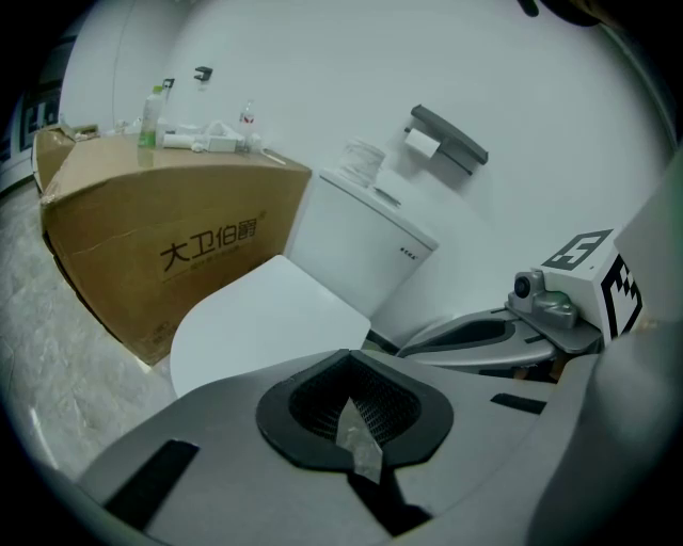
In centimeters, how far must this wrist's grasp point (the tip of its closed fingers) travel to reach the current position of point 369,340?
92.3

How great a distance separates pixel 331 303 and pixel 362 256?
0.510 ft

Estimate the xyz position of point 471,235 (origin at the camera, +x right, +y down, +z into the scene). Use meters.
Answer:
(0.490, -0.141, 0.527)

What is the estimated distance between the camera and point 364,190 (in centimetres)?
36.1

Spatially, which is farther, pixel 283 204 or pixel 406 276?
pixel 283 204

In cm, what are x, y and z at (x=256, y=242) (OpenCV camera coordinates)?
(-35.7, -11.7, 59.9)

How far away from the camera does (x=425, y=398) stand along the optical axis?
0.047 meters

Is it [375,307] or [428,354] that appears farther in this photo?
[375,307]

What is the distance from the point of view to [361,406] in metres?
0.084

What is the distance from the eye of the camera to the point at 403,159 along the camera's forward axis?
0.504 metres

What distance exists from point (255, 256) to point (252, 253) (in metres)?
0.032

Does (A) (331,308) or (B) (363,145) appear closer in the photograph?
(B) (363,145)

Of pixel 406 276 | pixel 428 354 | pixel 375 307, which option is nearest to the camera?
pixel 428 354

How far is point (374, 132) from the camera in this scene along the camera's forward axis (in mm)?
491

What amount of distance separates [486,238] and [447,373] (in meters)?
0.697

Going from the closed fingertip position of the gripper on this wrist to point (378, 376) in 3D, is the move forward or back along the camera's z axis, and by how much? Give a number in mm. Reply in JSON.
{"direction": "back", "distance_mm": 37}

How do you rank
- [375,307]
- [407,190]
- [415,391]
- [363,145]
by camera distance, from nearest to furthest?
[415,391]
[363,145]
[375,307]
[407,190]

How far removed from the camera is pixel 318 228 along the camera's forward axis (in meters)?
0.442

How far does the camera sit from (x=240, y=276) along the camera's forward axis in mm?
618

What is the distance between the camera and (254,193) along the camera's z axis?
17.52 inches

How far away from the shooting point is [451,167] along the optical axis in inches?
17.94

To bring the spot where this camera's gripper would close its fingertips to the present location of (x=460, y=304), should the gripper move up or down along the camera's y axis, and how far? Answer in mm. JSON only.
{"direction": "down", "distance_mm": 102}

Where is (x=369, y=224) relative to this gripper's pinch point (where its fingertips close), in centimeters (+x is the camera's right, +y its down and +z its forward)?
(5.2, -16.8, 27.3)

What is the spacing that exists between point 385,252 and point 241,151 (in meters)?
0.645

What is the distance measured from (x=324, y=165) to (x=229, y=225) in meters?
0.445

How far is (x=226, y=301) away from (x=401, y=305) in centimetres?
72.0

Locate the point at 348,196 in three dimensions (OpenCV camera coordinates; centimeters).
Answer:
(0.8, -18.2, 37.2)
